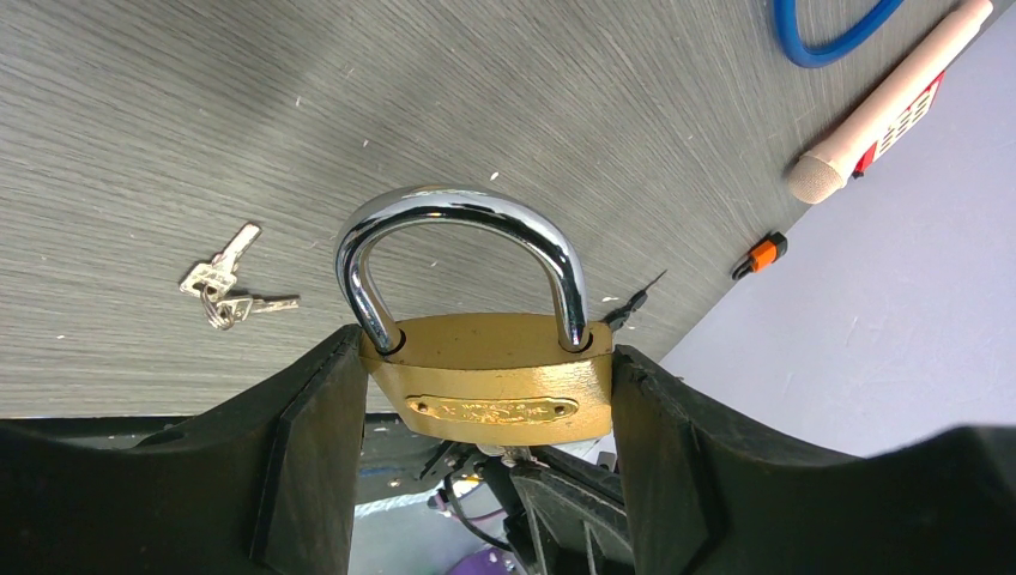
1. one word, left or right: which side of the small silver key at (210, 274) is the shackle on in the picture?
Right
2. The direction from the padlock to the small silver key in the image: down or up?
Up
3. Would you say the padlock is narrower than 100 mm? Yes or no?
Yes
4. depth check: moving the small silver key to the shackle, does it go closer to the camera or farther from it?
Closer
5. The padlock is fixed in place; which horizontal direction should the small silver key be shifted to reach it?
Right
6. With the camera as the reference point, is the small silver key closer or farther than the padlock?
Farther
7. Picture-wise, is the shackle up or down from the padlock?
Up
